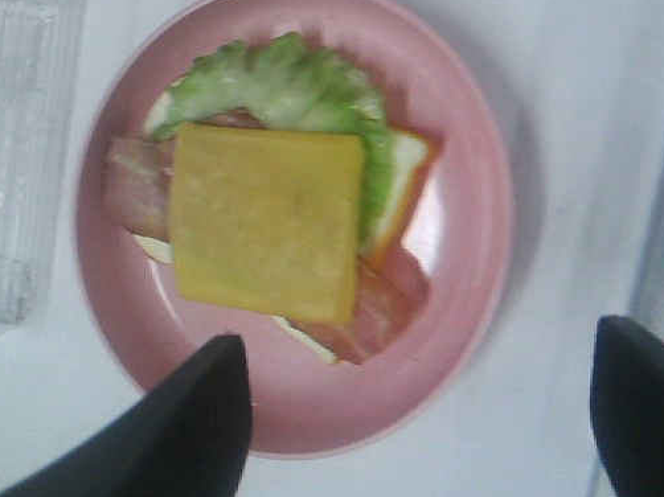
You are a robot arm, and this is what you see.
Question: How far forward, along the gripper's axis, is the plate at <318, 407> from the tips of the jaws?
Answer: 152 millimeters

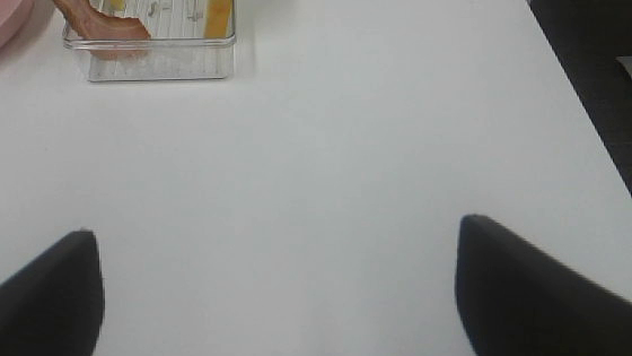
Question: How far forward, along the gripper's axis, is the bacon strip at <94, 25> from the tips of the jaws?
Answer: 343 millimeters

